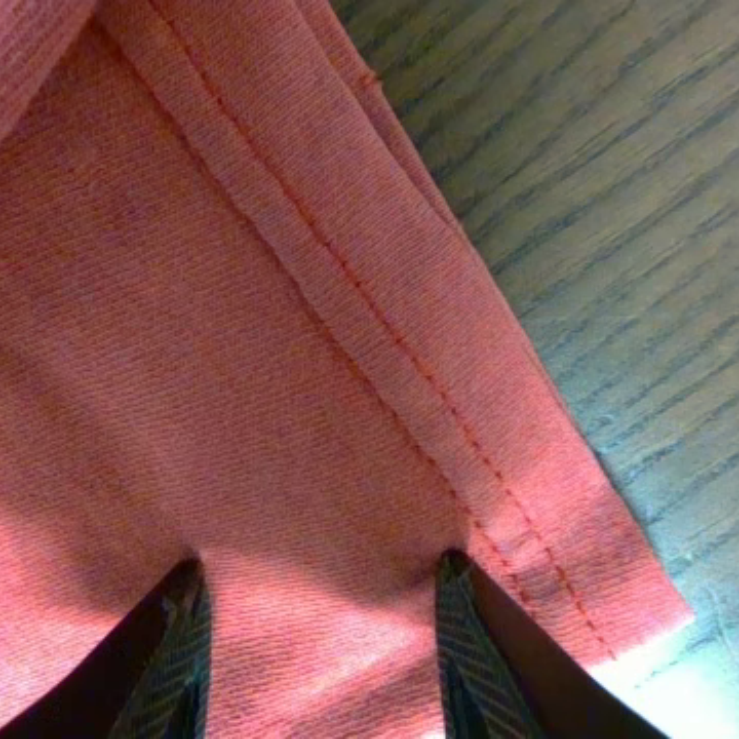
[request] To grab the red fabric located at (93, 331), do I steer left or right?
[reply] left
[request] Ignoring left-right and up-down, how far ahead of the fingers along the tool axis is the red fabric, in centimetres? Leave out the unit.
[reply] 0.5
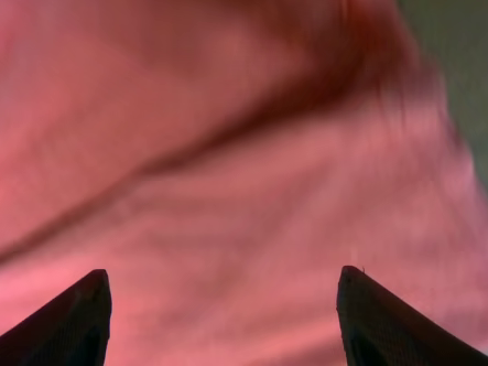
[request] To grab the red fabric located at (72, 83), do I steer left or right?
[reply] left
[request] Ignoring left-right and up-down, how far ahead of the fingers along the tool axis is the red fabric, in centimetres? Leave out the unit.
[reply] 8.6
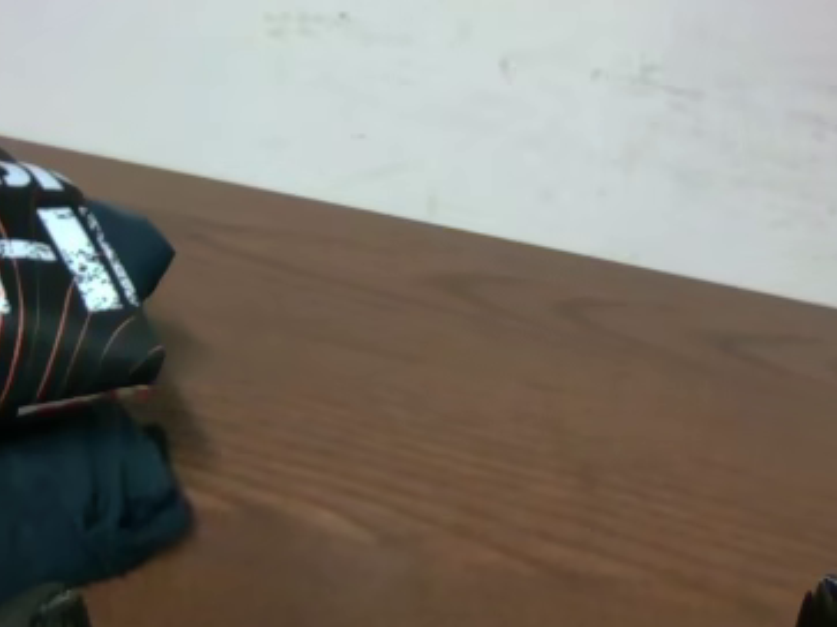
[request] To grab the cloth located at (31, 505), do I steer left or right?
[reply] left
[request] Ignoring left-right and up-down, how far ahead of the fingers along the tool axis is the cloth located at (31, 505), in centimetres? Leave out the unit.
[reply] 12.9
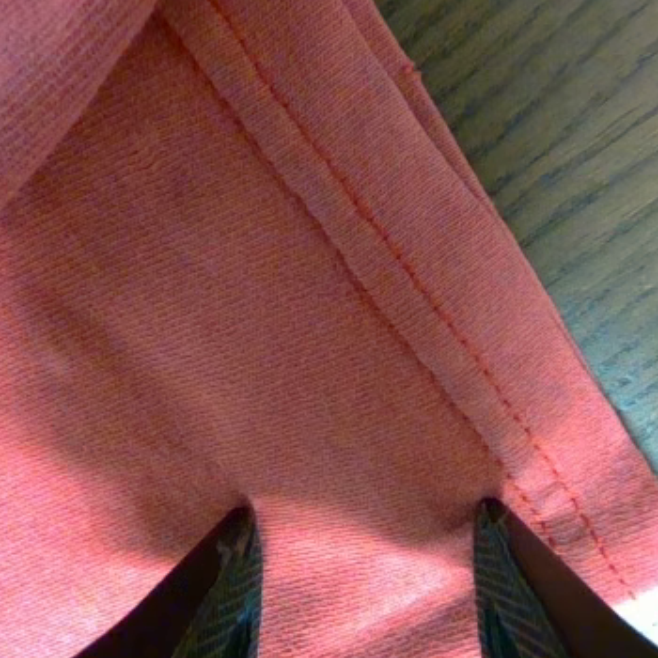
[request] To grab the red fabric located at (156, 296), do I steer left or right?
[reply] left
